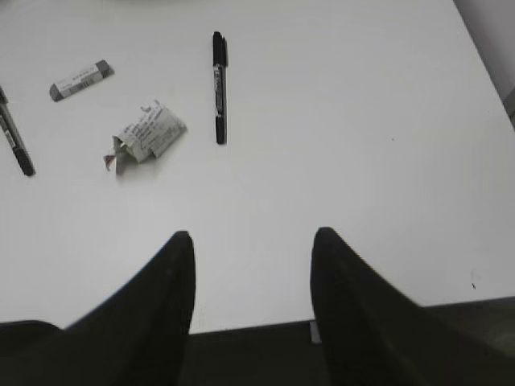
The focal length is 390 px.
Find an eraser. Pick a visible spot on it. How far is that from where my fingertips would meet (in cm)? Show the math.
Where the fingertips would meet: pixel (255, 261), depth ≈ 12.1 cm
Eraser: pixel (100, 70), depth ≈ 40.3 cm
Ahead = object depth − fingertip depth = 40.3 − 12.1 = 28.2 cm
Right of the fingertips ≈ -15.9 cm
Down from the fingertips ≈ -13.5 cm
Straight-line distance = √(ahead² + right² + down²) = √(28.2² + (-15.9)² + (-13.5)²) = 35.1 cm
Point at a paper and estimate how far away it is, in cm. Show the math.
Pixel: (146, 138)
Opposite edges: (116, 166), (171, 111)
Size in pixels = √((171 − 116)² + (166 − 111)²) = 78 px
True size ≈ 7.1 cm
Depth = focal length × true size / size in pixels = 390 × 7.1 / 78 = 35.5 cm
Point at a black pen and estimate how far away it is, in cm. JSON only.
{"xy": [220, 60], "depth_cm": 40.9}
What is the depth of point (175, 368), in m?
0.098
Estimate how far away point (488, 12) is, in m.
0.441
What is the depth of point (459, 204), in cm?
34.2
